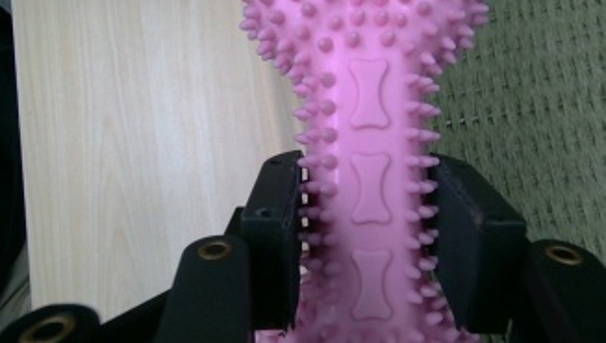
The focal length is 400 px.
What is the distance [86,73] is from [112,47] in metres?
0.029

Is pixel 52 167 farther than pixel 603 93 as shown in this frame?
Yes

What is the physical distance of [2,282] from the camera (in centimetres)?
38.5

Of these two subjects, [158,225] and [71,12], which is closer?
[158,225]

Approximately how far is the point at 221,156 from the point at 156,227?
7.0cm

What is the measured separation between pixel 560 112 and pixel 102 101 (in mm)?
344

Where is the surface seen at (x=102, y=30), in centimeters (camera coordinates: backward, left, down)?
(-32.7, 16.1, -11.4)

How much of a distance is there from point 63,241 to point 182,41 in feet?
0.577

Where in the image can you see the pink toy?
(367, 127)

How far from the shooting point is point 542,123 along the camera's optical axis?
0.913 ft

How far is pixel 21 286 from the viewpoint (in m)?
0.389

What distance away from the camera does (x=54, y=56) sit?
32.8cm

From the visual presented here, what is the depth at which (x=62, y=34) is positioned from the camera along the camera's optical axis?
0.330 metres

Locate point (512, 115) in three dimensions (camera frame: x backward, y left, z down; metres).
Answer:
(-0.281, -0.151, -0.040)

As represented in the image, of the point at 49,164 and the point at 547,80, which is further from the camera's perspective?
the point at 49,164

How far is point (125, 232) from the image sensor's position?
12.09 inches

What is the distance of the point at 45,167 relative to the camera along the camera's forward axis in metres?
0.319

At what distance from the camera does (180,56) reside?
0.318m
